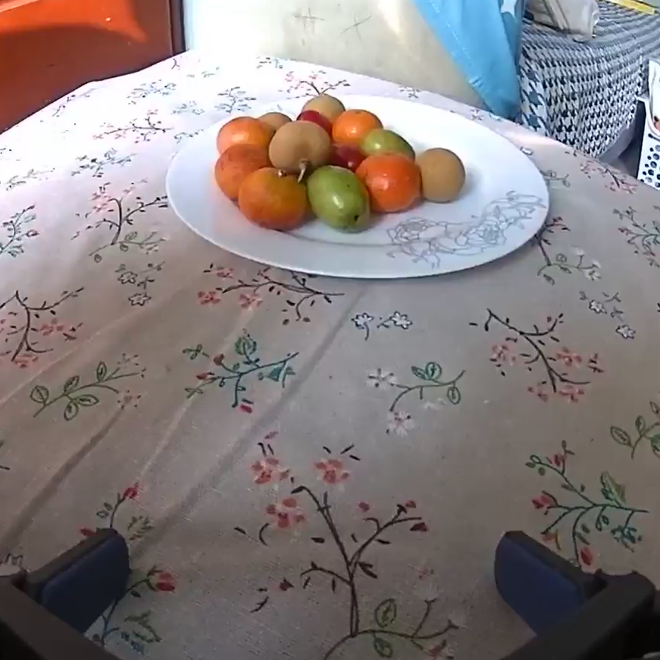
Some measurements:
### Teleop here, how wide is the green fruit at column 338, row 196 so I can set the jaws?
~1.1 inches

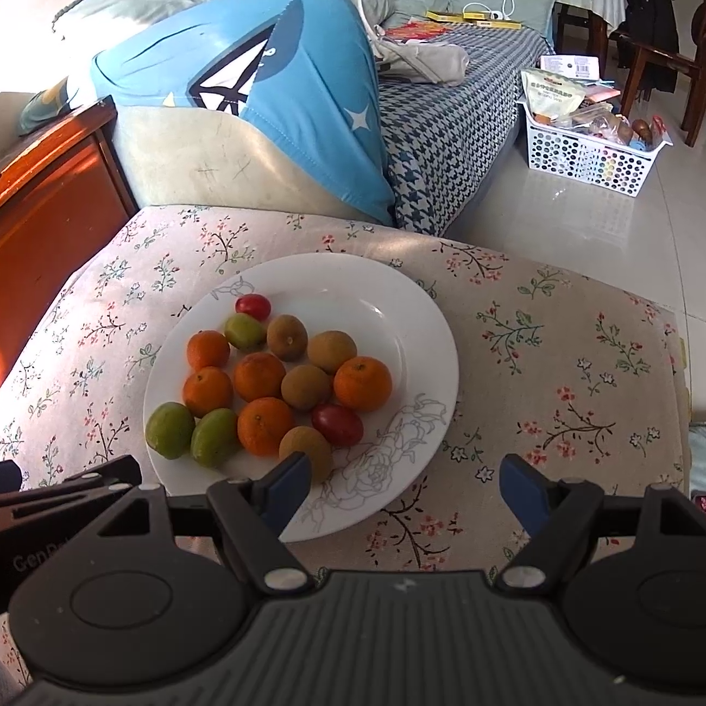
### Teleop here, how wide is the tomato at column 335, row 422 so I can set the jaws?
~0.8 inches

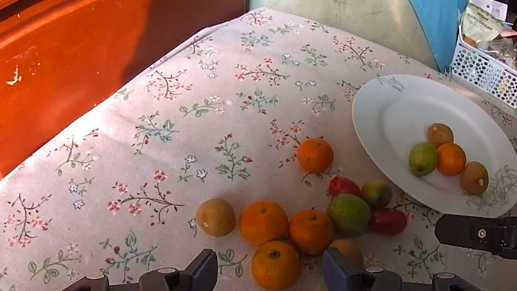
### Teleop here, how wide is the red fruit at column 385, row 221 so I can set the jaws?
~0.8 inches

